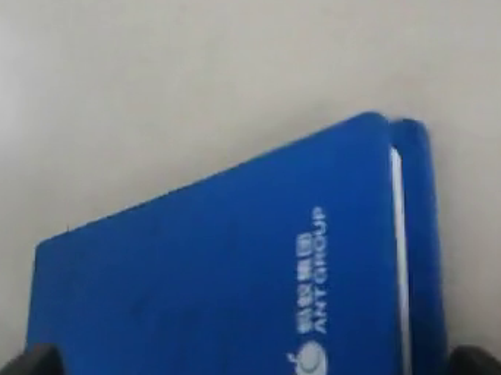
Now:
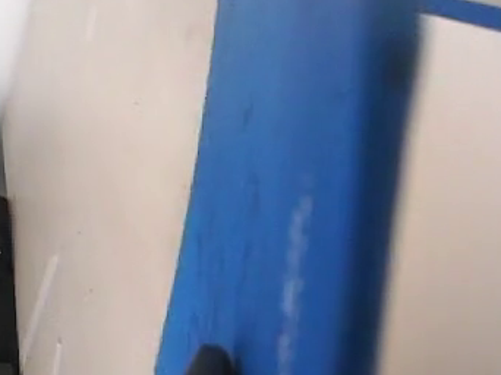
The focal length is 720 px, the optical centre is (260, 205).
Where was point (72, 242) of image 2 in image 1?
out of view
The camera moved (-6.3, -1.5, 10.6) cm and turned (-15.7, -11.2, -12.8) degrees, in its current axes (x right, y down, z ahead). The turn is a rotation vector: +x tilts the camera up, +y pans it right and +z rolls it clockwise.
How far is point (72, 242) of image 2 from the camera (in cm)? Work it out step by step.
Same point in image 1: out of view, so can't triangulate
Depth by eye ~ 47.8 cm
